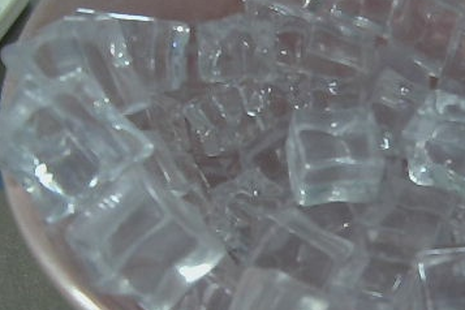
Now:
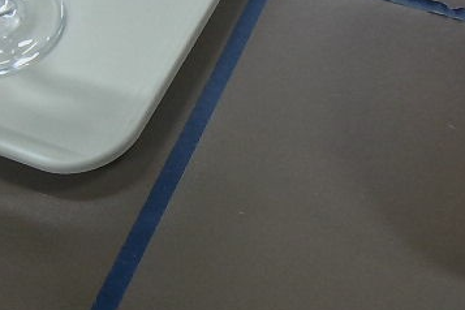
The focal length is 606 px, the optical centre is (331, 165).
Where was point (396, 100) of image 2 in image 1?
out of view
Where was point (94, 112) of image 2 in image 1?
out of view
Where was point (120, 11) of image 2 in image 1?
out of view
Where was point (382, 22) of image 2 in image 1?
hidden
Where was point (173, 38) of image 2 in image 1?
out of view
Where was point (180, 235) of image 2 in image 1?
out of view
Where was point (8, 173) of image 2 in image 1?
out of view
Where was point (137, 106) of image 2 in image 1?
out of view
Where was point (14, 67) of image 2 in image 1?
out of view
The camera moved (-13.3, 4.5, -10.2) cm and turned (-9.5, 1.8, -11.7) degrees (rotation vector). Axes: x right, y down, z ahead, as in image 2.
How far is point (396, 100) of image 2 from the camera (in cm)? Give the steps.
In image 1: out of view, so can't triangulate
Depth: about 30.6 cm
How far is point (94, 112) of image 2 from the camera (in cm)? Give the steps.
In image 1: out of view, so can't triangulate
Depth: about 29.1 cm
